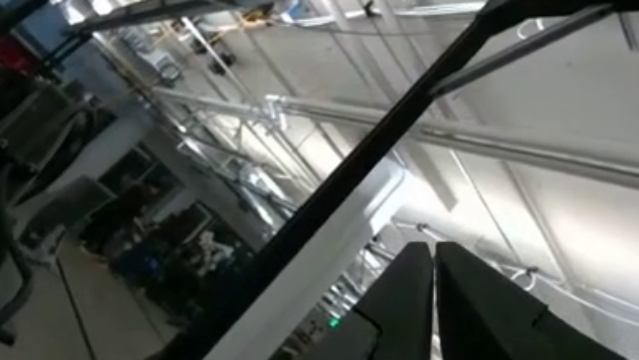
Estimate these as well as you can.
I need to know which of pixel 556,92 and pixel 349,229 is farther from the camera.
Of pixel 556,92 and pixel 349,229, the more distant from the viewpoint is pixel 349,229.
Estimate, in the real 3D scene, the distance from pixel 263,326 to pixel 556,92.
The distance from pixel 263,326 to pixel 556,92 is 2.2 metres.
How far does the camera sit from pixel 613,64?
Pixel 613,64 appears at a camera distance of 1.9 metres.
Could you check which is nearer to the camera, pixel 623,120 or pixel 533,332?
Between pixel 623,120 and pixel 533,332, the one that comes first in depth is pixel 533,332.
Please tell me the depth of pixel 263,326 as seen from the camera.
Looking through the camera, pixel 263,326 is about 3.3 metres away.
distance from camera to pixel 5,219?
Pixel 5,219 lies at roughly 0.4 metres from the camera.
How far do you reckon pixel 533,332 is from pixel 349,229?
The distance separating pixel 533,332 and pixel 349,229 is roughly 3.4 metres.
